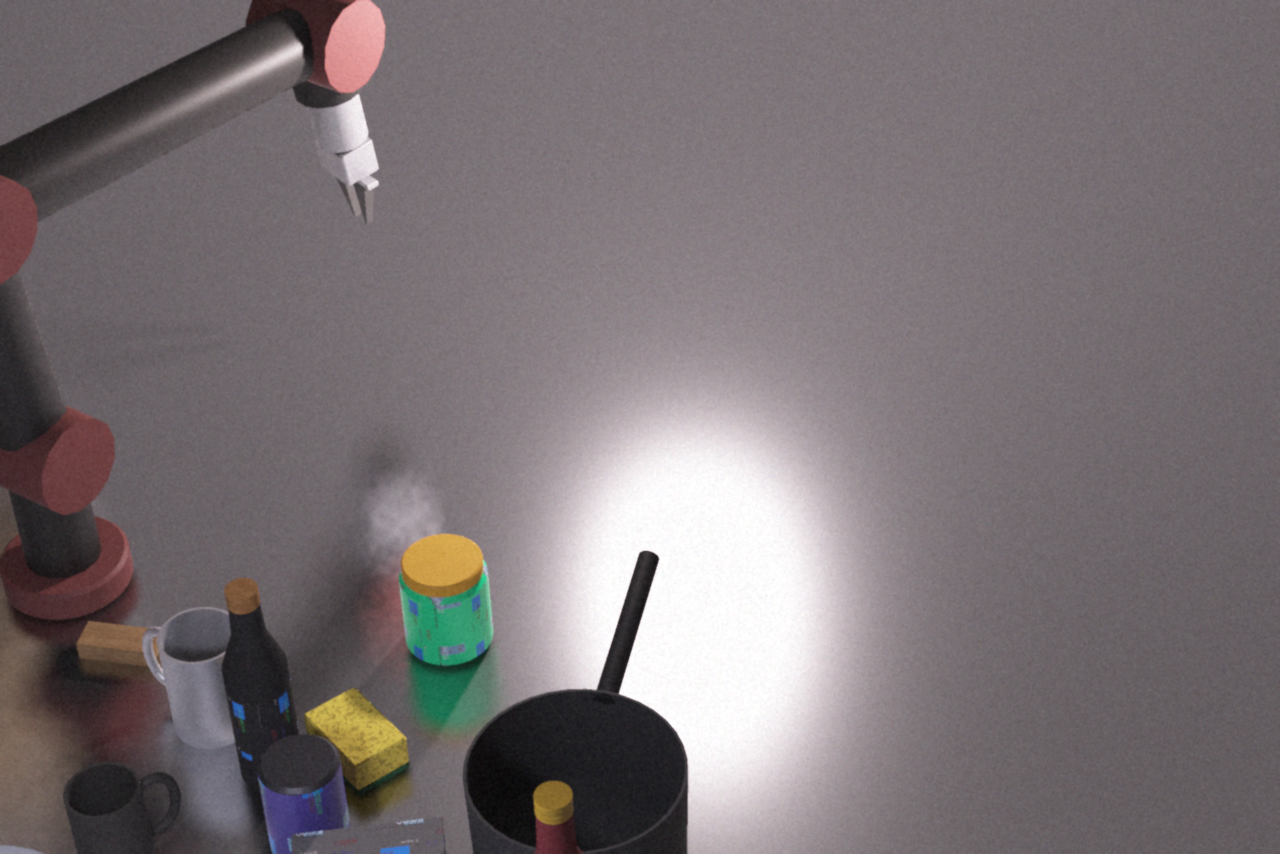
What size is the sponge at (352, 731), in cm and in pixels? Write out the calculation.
Physical size ≈ 9.6 cm
Opposite edges: (329, 701), (389, 777)
Apparent size = √((389 − 329)² + (777 − 701)²) = 97 px
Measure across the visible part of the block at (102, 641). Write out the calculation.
Physical size ≈ 6.5 cm
Opposite edges: (79, 639), (141, 646)
Apparent size = √((141 − 79)² + (646 − 639)²) = 62 px
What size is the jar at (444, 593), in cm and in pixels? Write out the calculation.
Physical size ≈ 13.0 cm
Opposite edges: (439, 534), (451, 664)
Apparent size = √((451 − 439)² + (664 − 534)²) = 131 px
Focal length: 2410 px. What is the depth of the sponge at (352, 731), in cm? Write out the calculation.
Depth = focal length × physical size / apparent size = 2410 × 9.6 / 97 = 238.5 cm
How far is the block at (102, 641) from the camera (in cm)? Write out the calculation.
Depth = focal length × physical size / apparent size = 2410 × 6.5 / 62 = 252.7 cm
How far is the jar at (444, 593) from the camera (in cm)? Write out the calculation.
Depth = focal length × physical size / apparent size = 2410 × 13.0 / 131 = 239.2 cm
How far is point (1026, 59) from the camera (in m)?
3.302
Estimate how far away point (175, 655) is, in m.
2.326
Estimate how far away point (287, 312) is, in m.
2.885
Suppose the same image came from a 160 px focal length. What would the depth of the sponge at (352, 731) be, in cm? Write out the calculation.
Depth = focal length × physical size / apparent size = 160 × 9.6 / 97 = 15.8 cm
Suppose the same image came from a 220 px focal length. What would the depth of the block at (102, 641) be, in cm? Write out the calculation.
Depth = focal length × physical size / apparent size = 220 × 6.5 / 62 = 23.1 cm
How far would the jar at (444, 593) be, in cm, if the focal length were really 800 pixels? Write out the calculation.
Depth = focal length × physical size / apparent size = 800 × 13.0 / 131 = 79.4 cm
